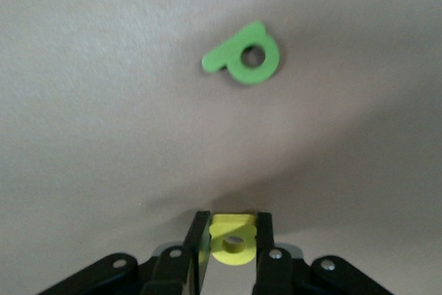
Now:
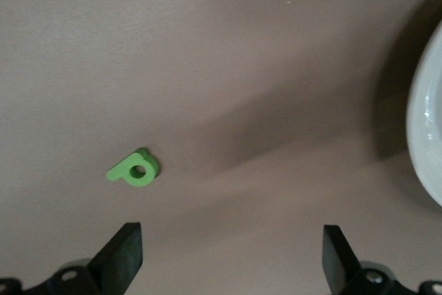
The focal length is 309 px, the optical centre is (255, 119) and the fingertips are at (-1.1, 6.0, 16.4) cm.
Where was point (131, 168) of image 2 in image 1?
[243, 48]
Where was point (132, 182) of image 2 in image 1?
[241, 77]
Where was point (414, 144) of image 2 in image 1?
out of view
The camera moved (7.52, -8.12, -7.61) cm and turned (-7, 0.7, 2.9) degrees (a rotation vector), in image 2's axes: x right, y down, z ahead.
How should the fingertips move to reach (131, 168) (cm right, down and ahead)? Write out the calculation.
Same point in image 1: (243, 48)
Lens distortion: small
Corrected for the turn = (243, 48) rotated by (7, -0.7, -2.9) degrees = (234, 8)
Parallax in y = 8 - 168 = -160 px
Pixels from centre = 8 - 119 = -111 px
Depth = (focal length * move down - pixels from centre * move ahead) / parallax = (309 * (-8.12) - (-111) * (-7.61)) / (-160) = (-2509.08 - 844.71) / (-160) = -3353.79 / (-160) = 21.0 cm
Right of the camera = (x - centre x) * depth / focal length = (131 - 255) * 21.0 / 309 = -8.4 cm
Down from the camera = (y - centre y) * depth / focal length = (168 - 119) * 21.0 / 309 = 3.3 cm
Offset = (right, down, depth) - fingertips = (-8.4, 3.3, 21.0) - (-1.1, 6.0, 16.4) = (-7.3, -2.7, 4.6) cm
Between the fingers? no
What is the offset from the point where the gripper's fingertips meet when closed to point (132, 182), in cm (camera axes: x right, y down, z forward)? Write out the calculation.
Same point in image 1: (241, 77)
Lens distortion: small
Corrected for the turn = (241, 77) rotated by (7, -0.7, -2.9) degrees = (234, 39)
Parallax in y = 39 - 182 = -143 px
Pixels from centre = 39 - 119 = -80 px
Depth = (focal length * move down - pixels from centre * move ahead) / parallax = (309 * (-8.12) - (-80) * (-7.61)) / (-143) = (-2509.08 - 608.8) / (-143) = -3117.88 / (-143) = 21.8 cm
Right of the camera = (x - centre x) * depth / focal length = (132 - 255) * 21.8 / 309 = -8.7 cm
Down from the camera = (y - centre y) * depth / focal length = (182 - 119) * 21.8 / 309 = 4.4 cm
Offset = (right, down, depth) - fingertips = (-8.7, 4.4, 21.8) - (-1.1, 6.0, 16.4) = (-7.6, -1.6, 5.4) cm
Between the fingers? no
